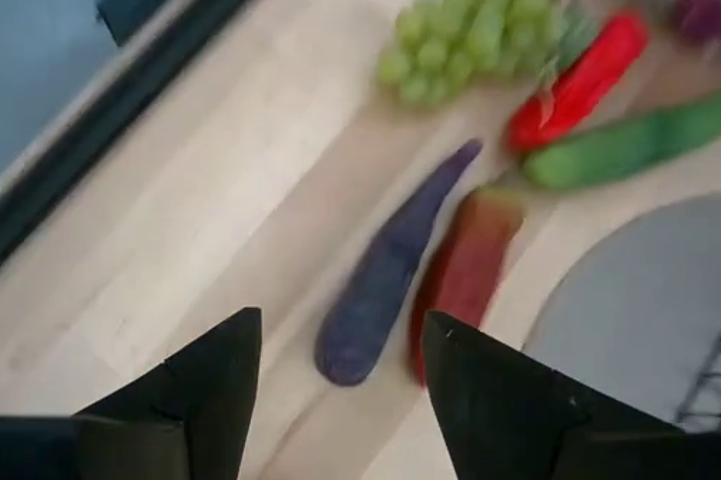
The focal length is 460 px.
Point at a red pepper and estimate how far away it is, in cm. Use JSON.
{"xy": [549, 116], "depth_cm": 27.9}
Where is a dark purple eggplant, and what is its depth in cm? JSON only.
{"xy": [359, 319], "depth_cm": 24.6}
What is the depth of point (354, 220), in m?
0.286
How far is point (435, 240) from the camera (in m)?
0.288
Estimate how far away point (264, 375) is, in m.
0.265
